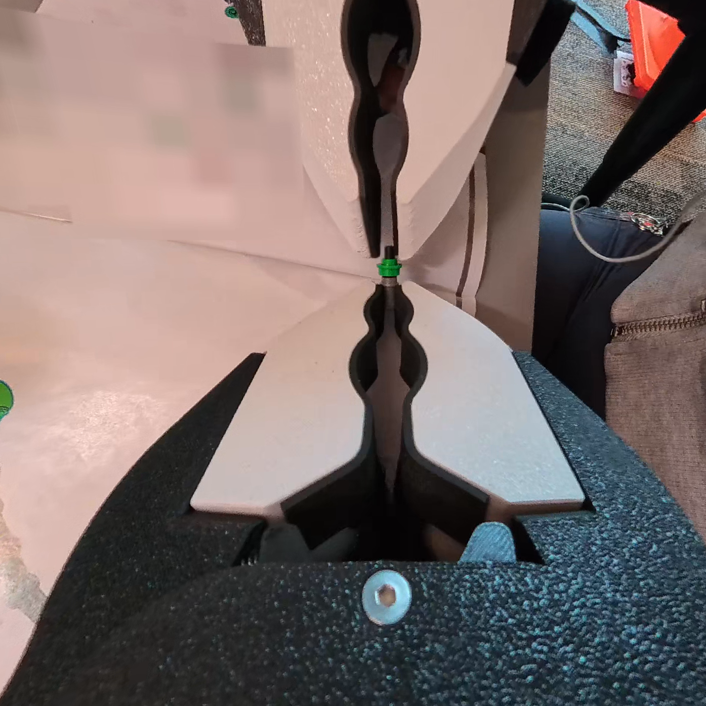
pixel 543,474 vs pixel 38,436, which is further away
pixel 38,436
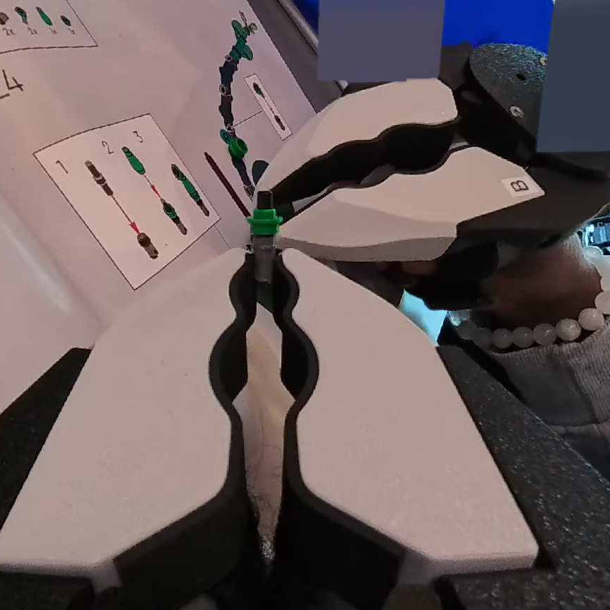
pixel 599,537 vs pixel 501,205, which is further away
pixel 501,205
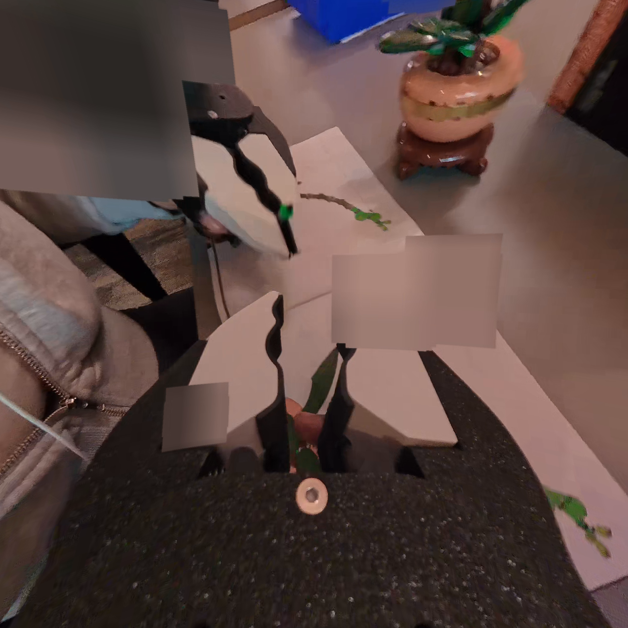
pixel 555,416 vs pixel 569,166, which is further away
pixel 569,166
